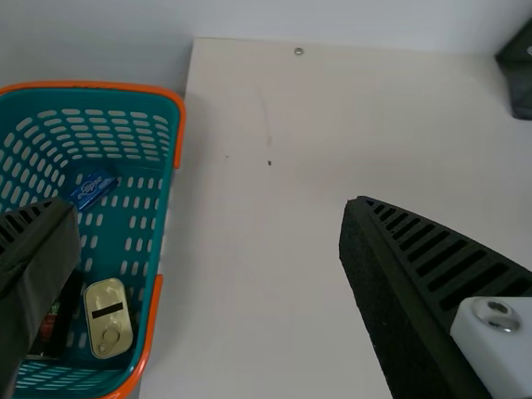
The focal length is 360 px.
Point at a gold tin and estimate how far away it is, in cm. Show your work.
Pixel: (110, 319)
Endpoints: (101, 281), (114, 356)
Size in the image = sqrt((114 - 101)^2 + (356 - 281)^2) = 76 px
Real size: about 9.9 cm
Distance from the camera = focal length * real size / size in the image = 360 * 9.9 / 76 = 46.9 cm
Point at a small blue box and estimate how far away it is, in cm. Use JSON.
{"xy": [92, 188], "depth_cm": 60.2}
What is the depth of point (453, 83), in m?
0.555
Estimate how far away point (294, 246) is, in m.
0.442
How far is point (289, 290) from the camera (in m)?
0.419
